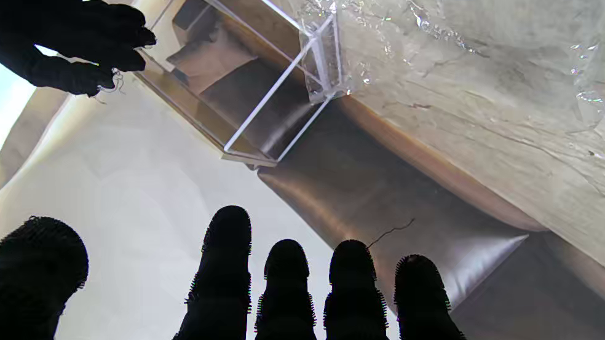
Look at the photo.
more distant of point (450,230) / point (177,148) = point (177,148)
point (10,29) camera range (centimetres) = 21.9
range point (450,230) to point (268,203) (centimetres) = 29.3
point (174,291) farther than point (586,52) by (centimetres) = 44.5
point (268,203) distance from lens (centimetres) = 59.2
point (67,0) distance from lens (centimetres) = 24.2
